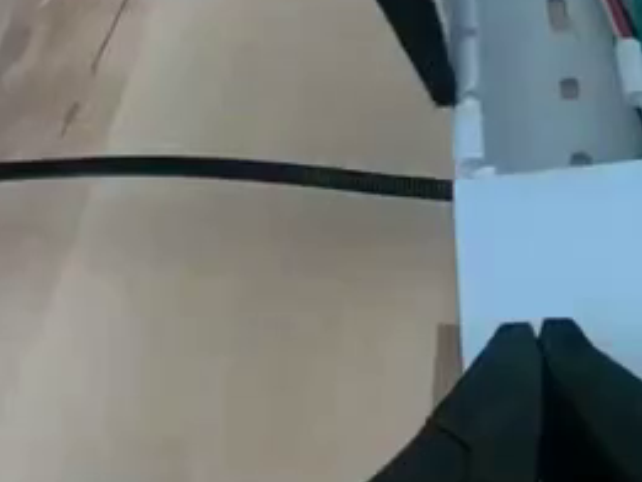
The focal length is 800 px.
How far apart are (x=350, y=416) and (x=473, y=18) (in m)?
0.08

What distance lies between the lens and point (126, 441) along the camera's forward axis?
0.527 ft

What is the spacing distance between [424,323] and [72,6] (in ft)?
0.42

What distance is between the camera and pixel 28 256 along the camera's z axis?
0.607ft

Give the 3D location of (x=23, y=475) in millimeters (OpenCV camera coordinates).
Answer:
(-55, 44, 163)

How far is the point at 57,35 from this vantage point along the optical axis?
0.696 ft

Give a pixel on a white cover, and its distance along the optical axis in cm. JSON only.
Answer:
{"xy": [638, 320], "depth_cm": 10.1}

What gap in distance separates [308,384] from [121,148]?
0.07 m

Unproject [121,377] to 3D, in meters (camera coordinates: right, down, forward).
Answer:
(-0.038, 0.027, 0.167)

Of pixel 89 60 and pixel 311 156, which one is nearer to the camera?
pixel 311 156

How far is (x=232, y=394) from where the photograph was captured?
15.9 centimetres

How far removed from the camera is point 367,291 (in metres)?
0.16

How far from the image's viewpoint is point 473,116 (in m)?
0.12

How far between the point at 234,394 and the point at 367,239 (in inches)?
1.57

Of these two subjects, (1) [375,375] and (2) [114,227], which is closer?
(1) [375,375]

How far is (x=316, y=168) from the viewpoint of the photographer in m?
0.17

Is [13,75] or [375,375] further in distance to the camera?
[13,75]

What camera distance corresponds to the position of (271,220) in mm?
173
